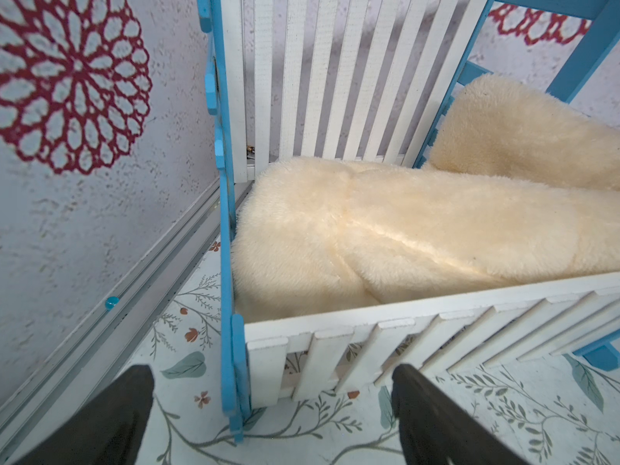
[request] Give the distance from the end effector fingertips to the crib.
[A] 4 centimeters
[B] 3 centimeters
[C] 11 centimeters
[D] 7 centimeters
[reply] C
